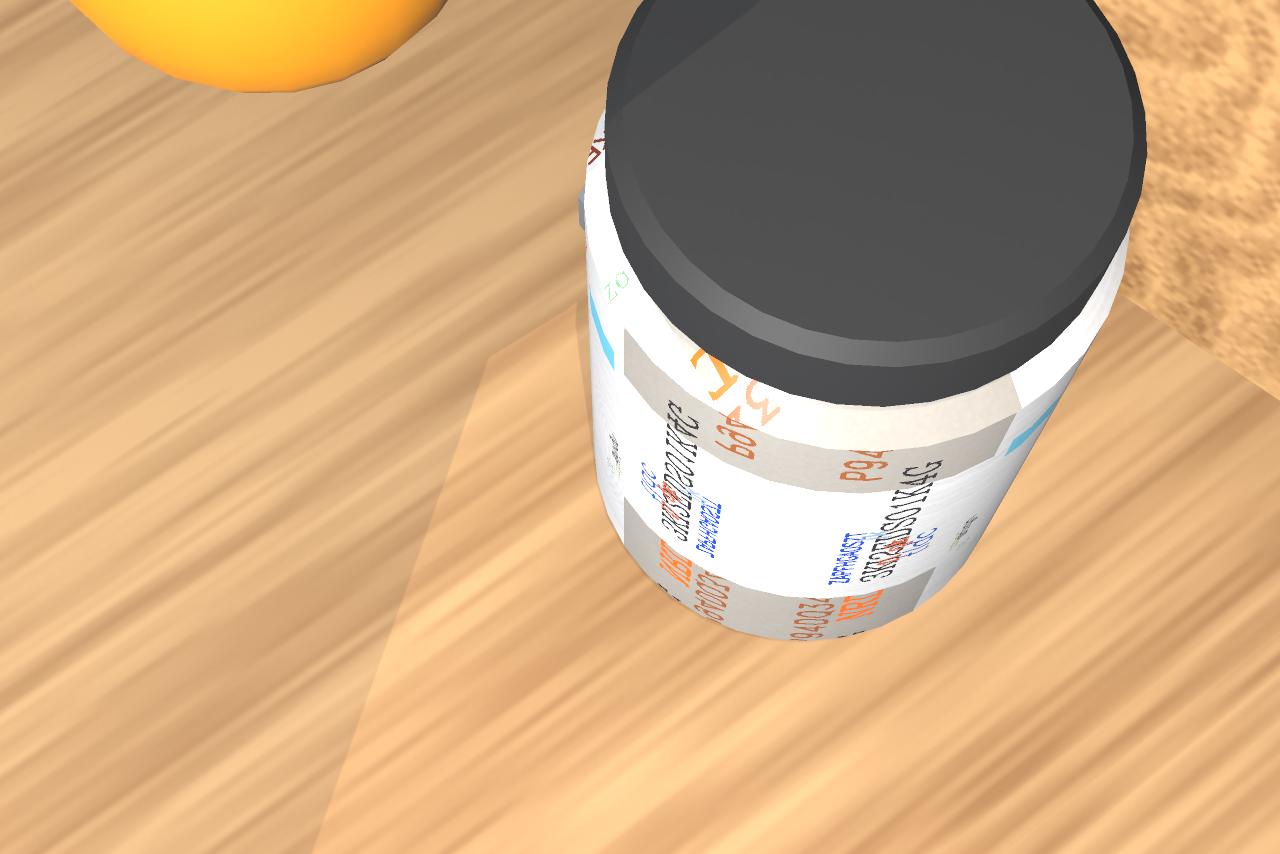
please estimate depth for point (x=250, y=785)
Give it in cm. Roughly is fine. 28 centimetres
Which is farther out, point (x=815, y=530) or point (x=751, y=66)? Point (x=815, y=530)
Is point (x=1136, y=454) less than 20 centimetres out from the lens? No
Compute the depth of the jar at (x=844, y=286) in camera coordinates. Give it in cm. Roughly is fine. 20 centimetres
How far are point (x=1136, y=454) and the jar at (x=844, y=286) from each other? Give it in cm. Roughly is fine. 13 centimetres
